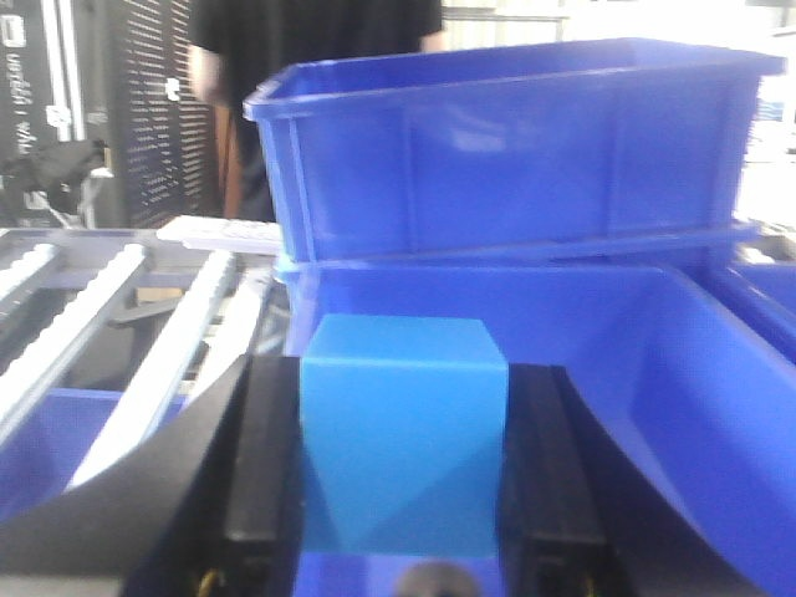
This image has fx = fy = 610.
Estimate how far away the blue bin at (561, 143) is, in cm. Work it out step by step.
Actual size ≈ 43.7 cm
Opposite edges: (268, 166), (748, 129)
Size in the image = √((748 - 268)² + (166 - 129)²) = 481 px
Depth = focal length · actual size / size in the image = 610 · 43.7 / 481 = 55.4 cm
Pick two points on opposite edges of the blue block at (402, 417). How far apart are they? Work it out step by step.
Actual size ≈ 4.8 cm
Opposite edges: (397, 552), (406, 317)
Size in the image = √((406 - 397)² + (552 - 317)²) = 235 px
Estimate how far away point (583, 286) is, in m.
0.583
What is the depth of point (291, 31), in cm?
113.8
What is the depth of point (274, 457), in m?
0.096
